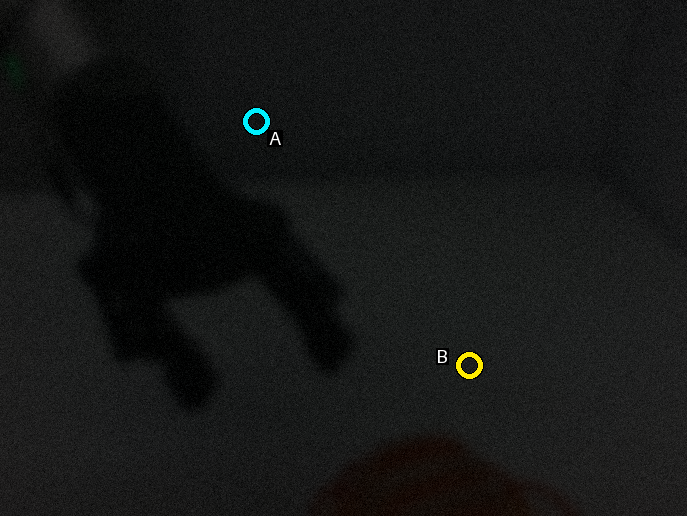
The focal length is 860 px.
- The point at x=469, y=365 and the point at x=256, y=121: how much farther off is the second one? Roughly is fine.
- 0.22 meters.
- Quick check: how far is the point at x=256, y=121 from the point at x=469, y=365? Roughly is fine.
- 0.33 meters.
